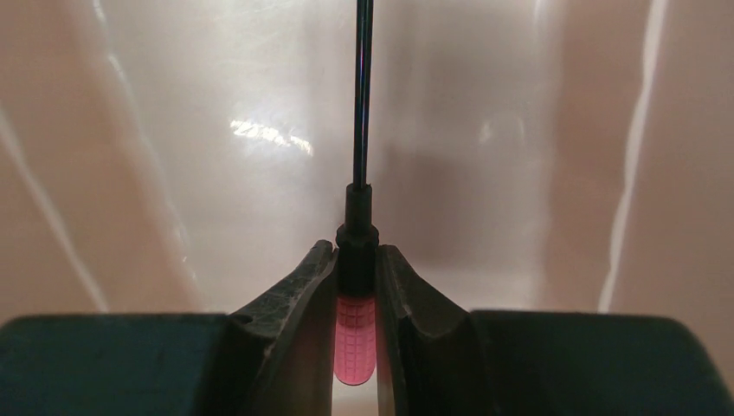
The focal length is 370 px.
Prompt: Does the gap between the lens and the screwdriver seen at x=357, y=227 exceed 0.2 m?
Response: no

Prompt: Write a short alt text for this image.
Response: Two dark gripper fingers pinch a tool with a thin black shaft and a reddish-pink handle end over a shiny, pale surface.

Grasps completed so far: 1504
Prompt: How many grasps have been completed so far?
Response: 1504 grasps

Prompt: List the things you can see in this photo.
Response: Gripper fingers, a screwdriver-like tool, a shiny surface

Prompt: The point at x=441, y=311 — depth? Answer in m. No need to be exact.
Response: 0.08

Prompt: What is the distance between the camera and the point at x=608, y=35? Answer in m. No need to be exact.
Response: 0.13

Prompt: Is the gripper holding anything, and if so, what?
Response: It is holding a screwdriver-like tool between its two dark fingers.

